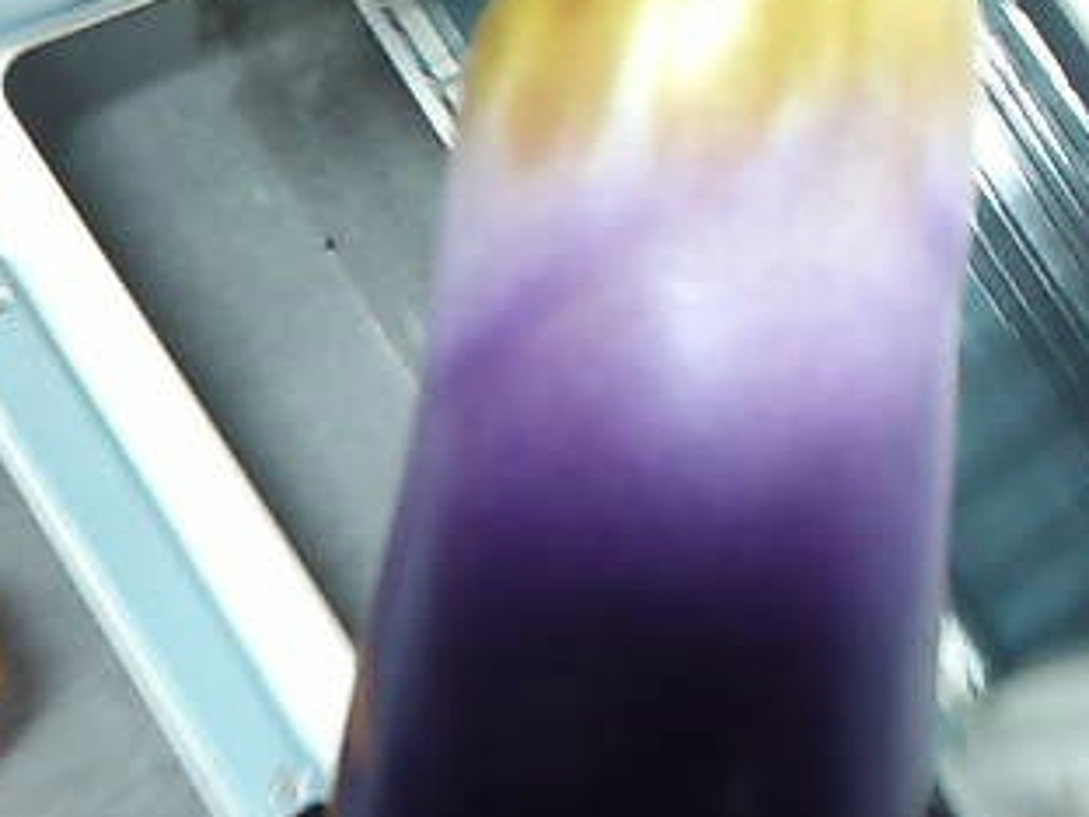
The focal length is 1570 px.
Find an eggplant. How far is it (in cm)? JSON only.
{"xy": [647, 588], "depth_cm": 8.6}
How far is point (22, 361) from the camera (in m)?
0.37
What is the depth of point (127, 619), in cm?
36.9
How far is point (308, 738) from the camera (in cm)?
37.3
